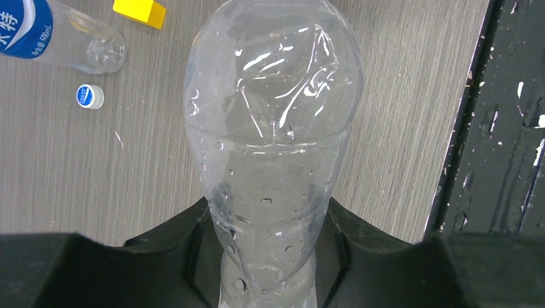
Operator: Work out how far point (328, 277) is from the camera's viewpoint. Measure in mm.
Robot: The depth is 93 mm.
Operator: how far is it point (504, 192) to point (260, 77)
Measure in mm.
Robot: Roughly 286 mm.
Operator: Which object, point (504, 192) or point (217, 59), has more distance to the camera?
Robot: It would be point (504, 192).
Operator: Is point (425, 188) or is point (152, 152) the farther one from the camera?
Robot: I think point (152, 152).
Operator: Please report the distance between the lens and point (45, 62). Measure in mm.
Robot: Depth: 271 mm.
